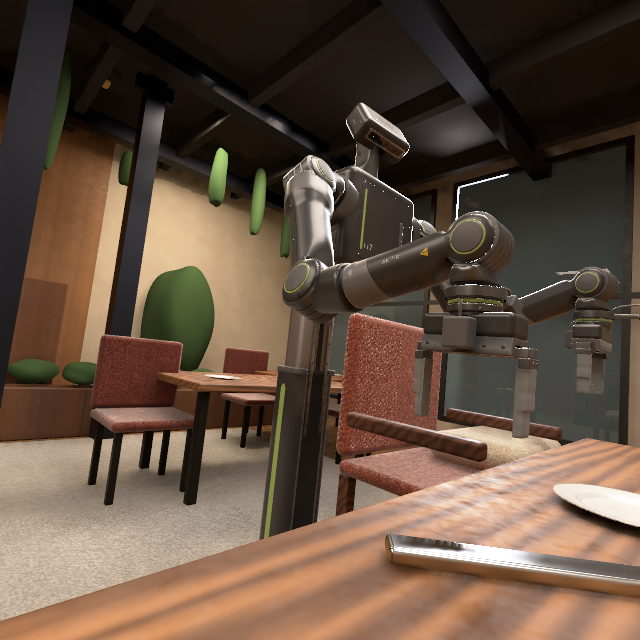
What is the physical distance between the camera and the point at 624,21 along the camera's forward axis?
2.43m

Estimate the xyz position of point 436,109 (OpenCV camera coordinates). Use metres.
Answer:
(1.040, -1.879, 3.408)

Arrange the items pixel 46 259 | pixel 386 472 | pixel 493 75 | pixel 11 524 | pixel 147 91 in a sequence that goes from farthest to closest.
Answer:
pixel 46 259, pixel 147 91, pixel 493 75, pixel 11 524, pixel 386 472

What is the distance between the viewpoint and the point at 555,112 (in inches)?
146.52

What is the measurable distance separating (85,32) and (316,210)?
3.99 m

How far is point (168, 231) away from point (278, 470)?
4878 mm

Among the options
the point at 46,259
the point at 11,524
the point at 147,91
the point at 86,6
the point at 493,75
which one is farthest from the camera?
the point at 46,259

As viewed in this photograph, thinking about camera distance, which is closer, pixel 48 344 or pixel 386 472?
pixel 386 472

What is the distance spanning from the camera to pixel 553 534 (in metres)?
0.52

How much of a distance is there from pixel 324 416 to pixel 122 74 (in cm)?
431.2

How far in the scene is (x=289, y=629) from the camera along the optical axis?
0.29 metres

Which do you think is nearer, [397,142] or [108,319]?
[397,142]

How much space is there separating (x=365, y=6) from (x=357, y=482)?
3.41 meters

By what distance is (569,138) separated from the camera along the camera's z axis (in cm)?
362.2

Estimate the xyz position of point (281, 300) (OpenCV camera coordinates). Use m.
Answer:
(-0.664, -0.336, 6.585)

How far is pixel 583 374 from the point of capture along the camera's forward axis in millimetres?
717

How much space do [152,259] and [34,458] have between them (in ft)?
9.63

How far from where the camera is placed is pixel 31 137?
1.98 meters

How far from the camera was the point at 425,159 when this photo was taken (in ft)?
15.75

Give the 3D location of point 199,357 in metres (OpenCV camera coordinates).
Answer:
(-1.565, 0.487, 4.958)

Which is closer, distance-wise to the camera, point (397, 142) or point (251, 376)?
point (397, 142)

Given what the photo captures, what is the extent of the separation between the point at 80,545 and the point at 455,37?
3721 mm

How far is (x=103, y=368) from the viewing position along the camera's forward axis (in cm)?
249.4
